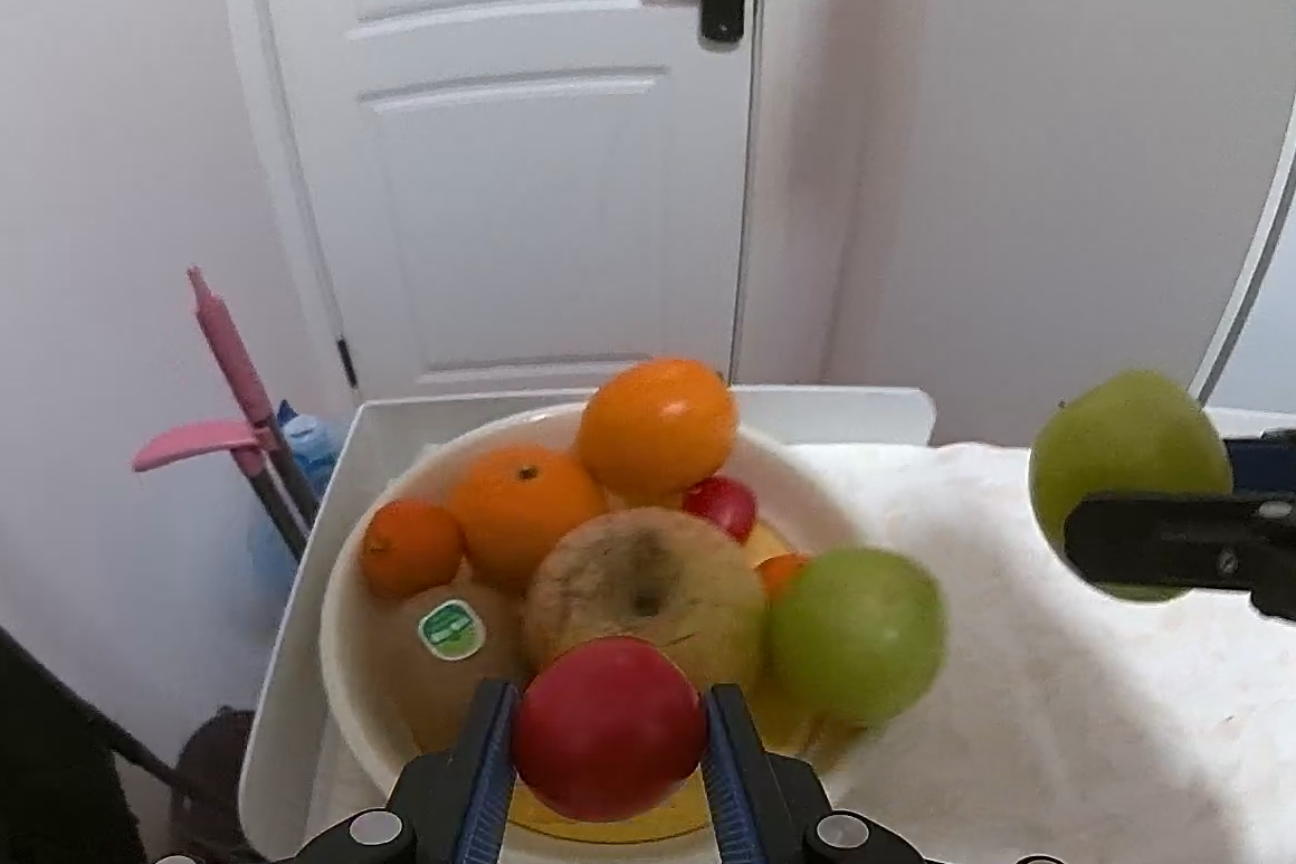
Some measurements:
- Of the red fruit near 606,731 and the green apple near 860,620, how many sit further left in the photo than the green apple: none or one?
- One
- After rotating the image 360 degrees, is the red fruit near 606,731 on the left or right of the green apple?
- Left
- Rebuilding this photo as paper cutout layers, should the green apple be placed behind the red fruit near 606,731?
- Yes
